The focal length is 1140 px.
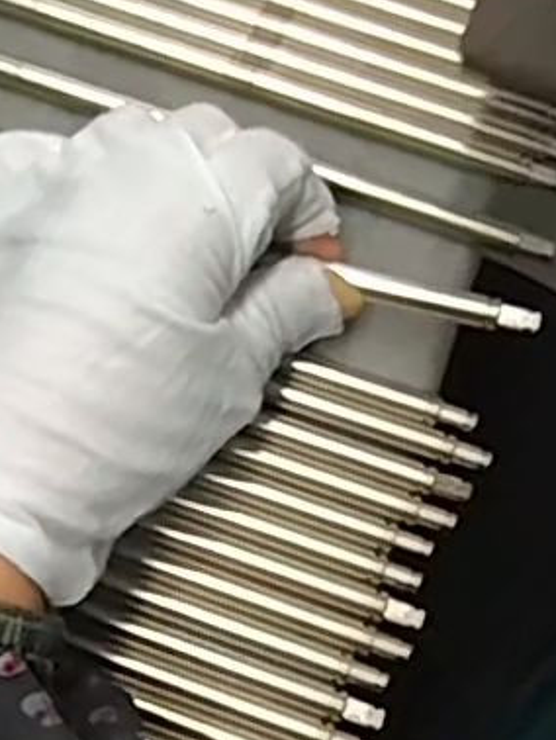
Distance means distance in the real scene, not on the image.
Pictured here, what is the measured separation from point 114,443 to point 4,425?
22 millimetres

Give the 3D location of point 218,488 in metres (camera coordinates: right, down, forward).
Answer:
(-0.015, 0.029, 0.276)

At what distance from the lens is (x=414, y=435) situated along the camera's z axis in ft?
0.920

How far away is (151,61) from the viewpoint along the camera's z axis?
0.300 meters

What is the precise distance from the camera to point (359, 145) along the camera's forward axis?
29.9cm

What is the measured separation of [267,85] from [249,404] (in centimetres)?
9.6

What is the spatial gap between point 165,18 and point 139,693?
0.173 meters

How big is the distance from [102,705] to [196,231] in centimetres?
10.0

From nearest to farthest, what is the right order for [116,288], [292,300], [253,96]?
[116,288], [292,300], [253,96]

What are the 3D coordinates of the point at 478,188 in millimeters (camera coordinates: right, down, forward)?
(52, -48, 299)

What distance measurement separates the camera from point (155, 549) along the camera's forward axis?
0.273 m

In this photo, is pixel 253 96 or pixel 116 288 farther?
pixel 253 96

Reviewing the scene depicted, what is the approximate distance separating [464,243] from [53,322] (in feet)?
0.393

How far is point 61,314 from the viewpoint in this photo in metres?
0.225

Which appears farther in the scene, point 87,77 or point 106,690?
point 87,77

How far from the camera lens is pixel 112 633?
0.268 m

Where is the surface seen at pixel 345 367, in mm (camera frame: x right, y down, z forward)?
(17, -1, 287)

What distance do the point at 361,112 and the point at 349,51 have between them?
16 mm

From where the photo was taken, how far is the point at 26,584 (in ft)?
0.693

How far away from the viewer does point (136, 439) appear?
0.226 m

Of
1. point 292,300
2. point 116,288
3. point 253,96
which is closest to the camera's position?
point 116,288

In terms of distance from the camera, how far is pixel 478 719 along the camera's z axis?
422mm

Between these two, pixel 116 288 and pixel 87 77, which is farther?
pixel 87 77
